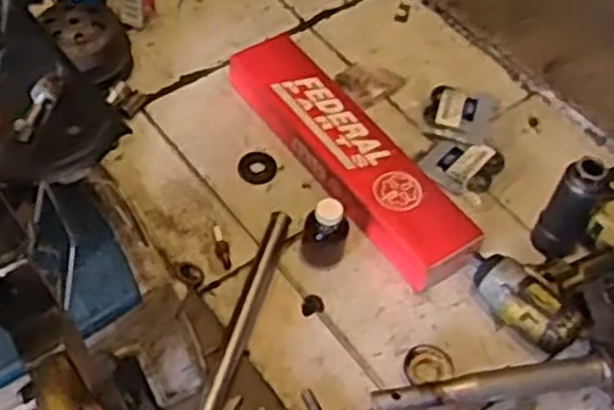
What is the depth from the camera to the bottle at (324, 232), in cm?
98.1
